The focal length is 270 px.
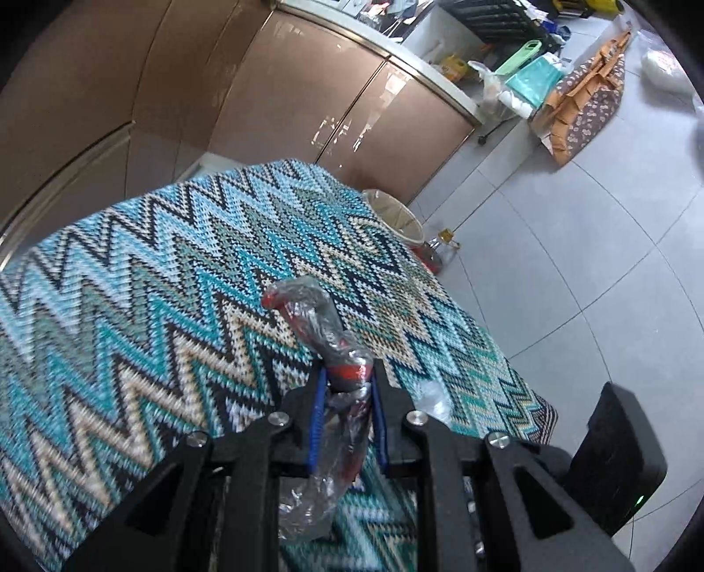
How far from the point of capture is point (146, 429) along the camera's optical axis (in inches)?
4.03

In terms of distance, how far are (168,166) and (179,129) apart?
11.2cm

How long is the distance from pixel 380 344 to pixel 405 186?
3.281 feet

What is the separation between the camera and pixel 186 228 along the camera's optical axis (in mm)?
190

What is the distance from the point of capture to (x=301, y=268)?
0.779 ft

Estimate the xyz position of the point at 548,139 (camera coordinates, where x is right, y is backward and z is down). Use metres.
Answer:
(0.669, -0.603, -0.524)

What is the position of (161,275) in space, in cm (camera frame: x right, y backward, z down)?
(-13.2, -15.7, -1.4)

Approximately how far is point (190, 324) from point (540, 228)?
0.911 metres

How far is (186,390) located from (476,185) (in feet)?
3.456

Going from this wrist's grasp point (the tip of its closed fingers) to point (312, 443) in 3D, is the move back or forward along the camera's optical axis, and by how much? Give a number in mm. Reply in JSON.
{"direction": "back", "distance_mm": 63}

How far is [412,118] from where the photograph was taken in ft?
2.725

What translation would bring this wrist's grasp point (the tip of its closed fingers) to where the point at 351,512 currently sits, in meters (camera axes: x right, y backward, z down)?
(0.002, -0.003, 0.106)

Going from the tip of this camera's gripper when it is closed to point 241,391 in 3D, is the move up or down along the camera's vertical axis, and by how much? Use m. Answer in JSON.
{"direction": "down", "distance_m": 0.024}

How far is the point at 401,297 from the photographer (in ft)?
0.954

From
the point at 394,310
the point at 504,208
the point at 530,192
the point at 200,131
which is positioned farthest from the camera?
the point at 504,208

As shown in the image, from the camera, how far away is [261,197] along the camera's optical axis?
0.864ft

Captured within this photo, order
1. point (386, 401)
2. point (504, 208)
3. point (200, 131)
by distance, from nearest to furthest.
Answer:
point (386, 401) < point (200, 131) < point (504, 208)

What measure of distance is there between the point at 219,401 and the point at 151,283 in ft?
0.306

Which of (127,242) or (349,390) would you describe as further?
(127,242)

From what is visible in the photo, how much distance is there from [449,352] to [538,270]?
0.607m

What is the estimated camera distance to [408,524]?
143 millimetres

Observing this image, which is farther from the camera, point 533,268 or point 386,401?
point 533,268

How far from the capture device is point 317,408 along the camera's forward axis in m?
0.082

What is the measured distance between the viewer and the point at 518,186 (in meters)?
0.782

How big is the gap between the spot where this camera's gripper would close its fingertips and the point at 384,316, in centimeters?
13.6

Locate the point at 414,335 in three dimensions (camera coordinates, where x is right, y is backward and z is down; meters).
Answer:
(0.067, -0.269, 0.040)
